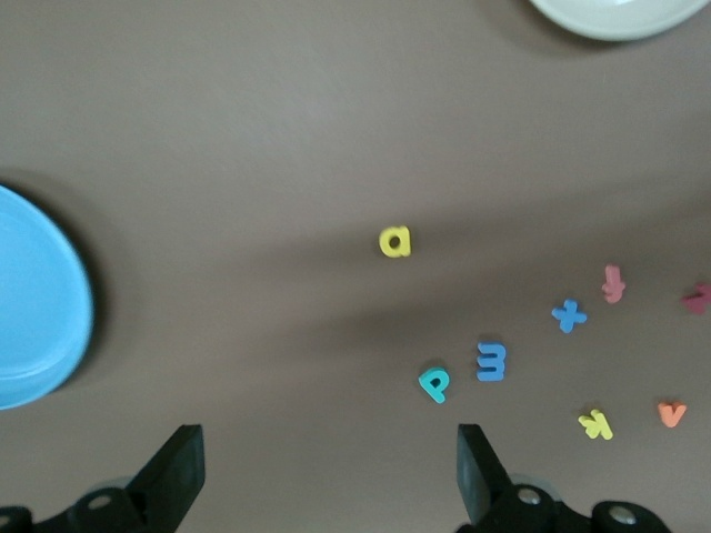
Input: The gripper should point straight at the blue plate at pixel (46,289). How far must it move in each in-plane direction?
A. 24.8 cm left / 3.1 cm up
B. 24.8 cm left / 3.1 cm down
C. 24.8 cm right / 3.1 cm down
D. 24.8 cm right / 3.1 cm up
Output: A
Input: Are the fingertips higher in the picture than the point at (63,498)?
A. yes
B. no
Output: A
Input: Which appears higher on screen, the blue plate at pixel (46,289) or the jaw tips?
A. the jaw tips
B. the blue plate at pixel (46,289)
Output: B
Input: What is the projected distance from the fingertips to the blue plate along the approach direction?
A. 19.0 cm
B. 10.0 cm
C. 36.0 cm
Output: A
